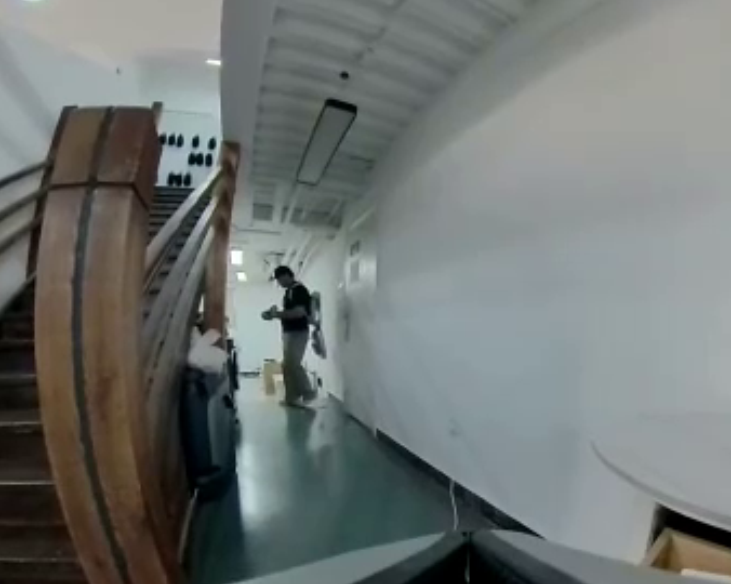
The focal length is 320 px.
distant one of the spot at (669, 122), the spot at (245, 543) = The spot at (245, 543).
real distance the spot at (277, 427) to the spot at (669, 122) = 3.66 m.
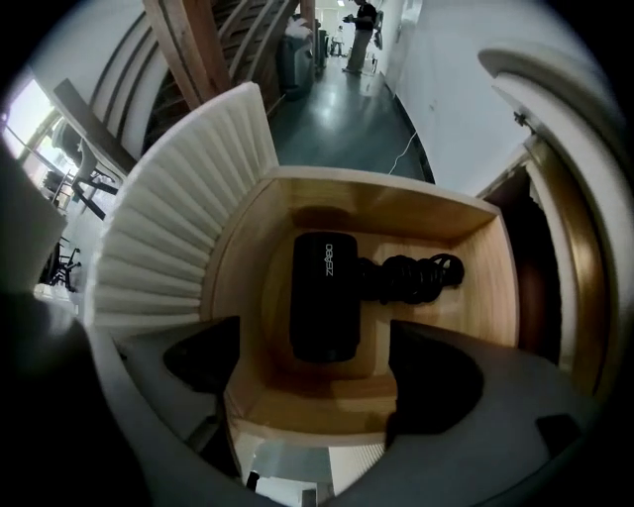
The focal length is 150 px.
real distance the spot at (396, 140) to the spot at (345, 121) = 0.54 m.
